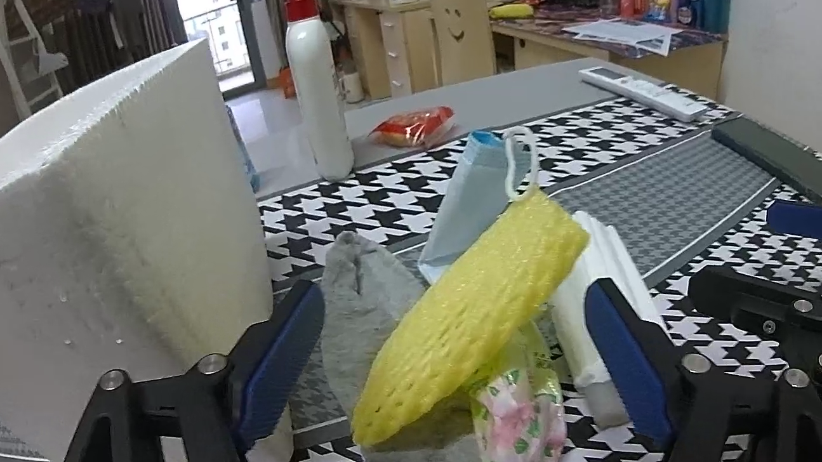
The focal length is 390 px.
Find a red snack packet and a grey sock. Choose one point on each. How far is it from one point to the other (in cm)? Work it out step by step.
Red snack packet: pixel (412, 122), depth ≈ 38.6 cm
Grey sock: pixel (360, 306), depth ≈ 19.8 cm
Gap across the image ≈ 12.4 cm
Depth gap = 38.6 - 19.8 = 18.8 cm
Total distance = √(gap across the image² + depth gap²) = √(12.4² + 18.8²) = 22.5 cm
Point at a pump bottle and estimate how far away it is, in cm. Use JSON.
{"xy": [317, 90], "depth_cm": 30.5}
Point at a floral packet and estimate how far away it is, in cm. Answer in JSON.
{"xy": [520, 427], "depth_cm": 10.6}
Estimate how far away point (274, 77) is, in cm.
346.1
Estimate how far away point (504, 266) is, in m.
0.123
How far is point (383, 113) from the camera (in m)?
0.480
